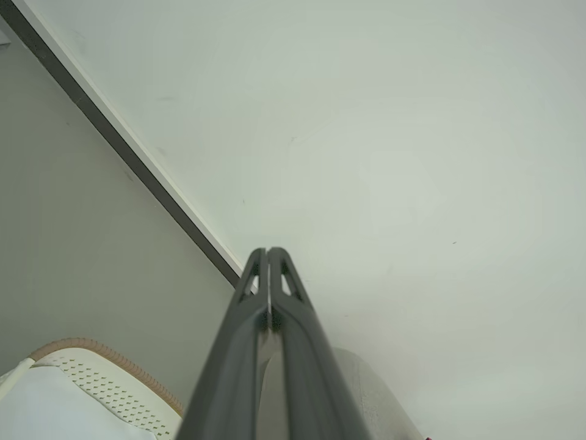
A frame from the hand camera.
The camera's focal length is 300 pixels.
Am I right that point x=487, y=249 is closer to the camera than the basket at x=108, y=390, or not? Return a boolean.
false

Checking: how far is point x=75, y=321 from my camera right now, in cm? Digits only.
45.2

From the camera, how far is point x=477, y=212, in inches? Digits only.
28.1

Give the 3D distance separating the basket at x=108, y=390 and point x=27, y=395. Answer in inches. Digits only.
3.7

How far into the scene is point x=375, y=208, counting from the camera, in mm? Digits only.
725

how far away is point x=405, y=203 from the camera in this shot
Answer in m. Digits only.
0.713

